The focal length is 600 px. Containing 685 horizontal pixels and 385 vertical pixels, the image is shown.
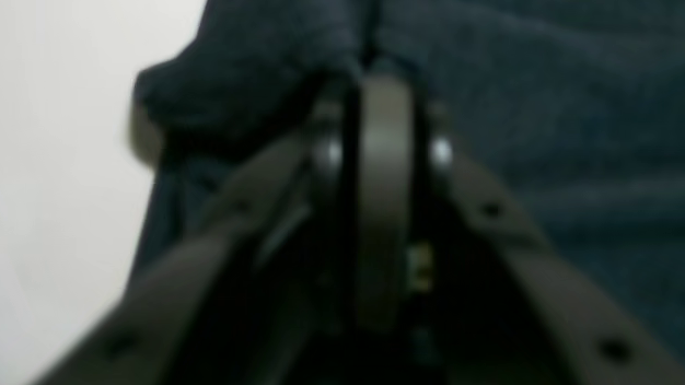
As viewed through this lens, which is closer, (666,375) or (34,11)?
(666,375)

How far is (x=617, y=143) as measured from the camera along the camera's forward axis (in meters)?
0.150

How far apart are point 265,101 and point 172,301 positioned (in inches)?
2.61

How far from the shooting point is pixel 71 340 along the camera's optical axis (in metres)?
0.161

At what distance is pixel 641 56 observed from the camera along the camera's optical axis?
14.9 cm

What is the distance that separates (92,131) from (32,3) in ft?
0.115

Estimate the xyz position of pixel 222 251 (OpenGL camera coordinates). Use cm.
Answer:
(-1.6, -0.8, -8.0)

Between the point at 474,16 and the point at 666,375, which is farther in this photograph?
the point at 474,16

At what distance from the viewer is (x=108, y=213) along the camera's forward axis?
15.8cm

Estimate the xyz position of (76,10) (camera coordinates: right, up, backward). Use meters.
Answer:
(-0.067, 0.046, -0.151)

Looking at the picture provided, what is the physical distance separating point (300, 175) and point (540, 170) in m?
0.075

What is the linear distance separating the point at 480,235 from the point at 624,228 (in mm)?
86

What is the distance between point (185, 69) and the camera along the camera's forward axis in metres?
0.133

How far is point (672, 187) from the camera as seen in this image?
0.150 meters

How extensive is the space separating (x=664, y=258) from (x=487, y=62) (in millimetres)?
70

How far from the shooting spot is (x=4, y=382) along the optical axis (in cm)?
16.1

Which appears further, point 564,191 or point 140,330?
point 564,191

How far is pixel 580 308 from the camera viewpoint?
6.8 centimetres

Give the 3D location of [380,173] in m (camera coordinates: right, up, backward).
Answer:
(0.006, 0.003, -0.100)

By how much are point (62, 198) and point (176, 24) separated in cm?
5.3

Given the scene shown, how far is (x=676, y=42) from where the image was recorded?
0.492 feet
